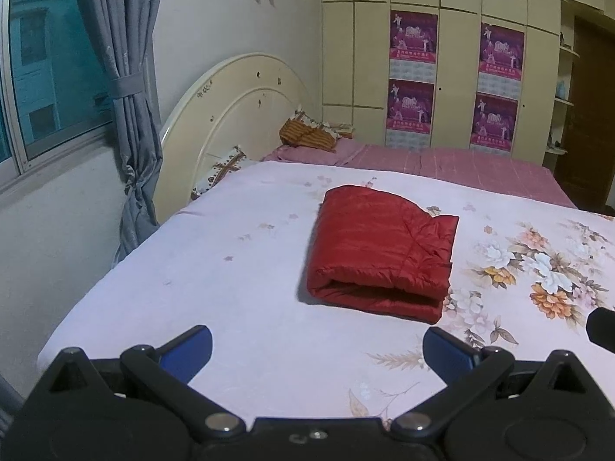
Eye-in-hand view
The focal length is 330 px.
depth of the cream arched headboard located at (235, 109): 1.399 m.
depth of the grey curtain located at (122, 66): 0.719 m.
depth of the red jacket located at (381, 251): 0.491 m.
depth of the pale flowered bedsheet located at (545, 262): 0.585 m.
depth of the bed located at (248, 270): 0.554 m.
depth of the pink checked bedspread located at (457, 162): 1.873 m.
